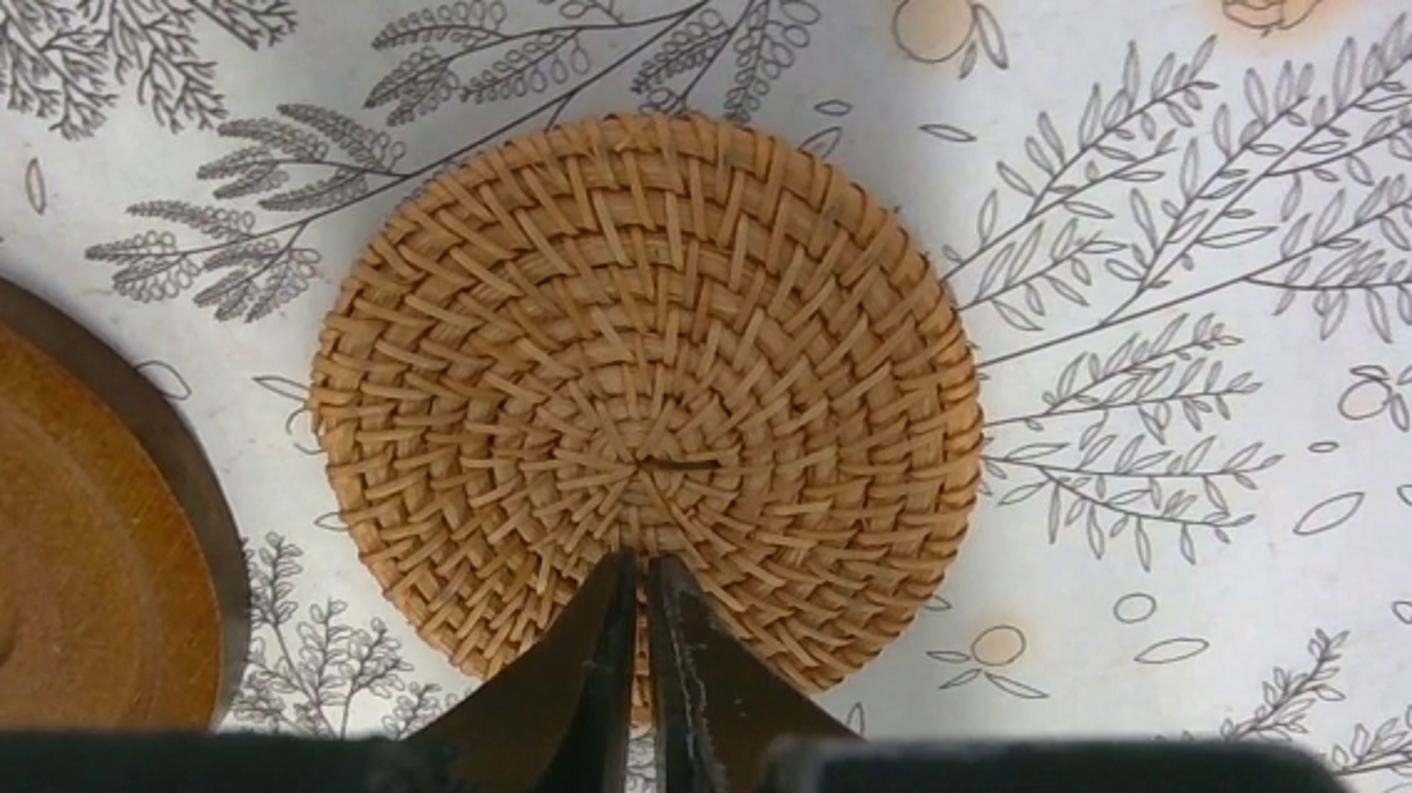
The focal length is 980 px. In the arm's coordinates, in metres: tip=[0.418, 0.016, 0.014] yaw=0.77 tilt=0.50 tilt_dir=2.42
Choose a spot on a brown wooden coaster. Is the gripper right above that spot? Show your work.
Brown wooden coaster: pixel (43, 572)
Where the gripper would land: (643, 550)
Error right in the image ~ -0.095 m
Error up in the image ~ -0.002 m
Image right, in the arm's axes = (cos(yaw), sin(yaw)) = (cos(0.77), sin(0.77)) = (0.718, 0.696)
Image up, in the arm's axes = (-sin(yaw), cos(yaw)) = (-0.696, 0.718)
Move = error right * image right + error up * image up = -0.095 * (0.718, 0.696) + (-0.002) * (-0.696, 0.718) = (-0.067, -0.068) m
Goal = tip + move = (0.418, 0.016) + (-0.067, -0.068) = (0.351, -0.052) m
Length of the move = sqrt((-0.067)**2 + (-0.068)**2) = 0.095 m
Lined up (within 0.02 m)? 0.095 >= 0.02, so no
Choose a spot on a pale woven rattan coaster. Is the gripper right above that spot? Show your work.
Pale woven rattan coaster: pixel (655, 336)
Where the gripper would land: (643, 550)
Error right in the image ~ 0.002 m
Error up in the image ~ 0.037 m
Image right, in the arm's axes = (cos(yaw), sin(yaw)) = (cos(0.77), sin(0.77)) = (0.718, 0.696)
Image up, in the arm's axes = (-sin(yaw), cos(yaw)) = (-0.696, 0.718)
Move = error right * image right + error up * image up = 0.002 * (0.718, 0.696) + 0.037 * (-0.696, 0.718) = (-0.024, 0.028) m
Goal = tip + move = (0.418, 0.016) + (-0.024, 0.028) = (0.394, 0.044) m
Length of the move = sqrt((-0.024)**2 + 0.028**2) = 0.037 m
Lined up (within 0.02 m)? 0.037 >= 0.02, so no
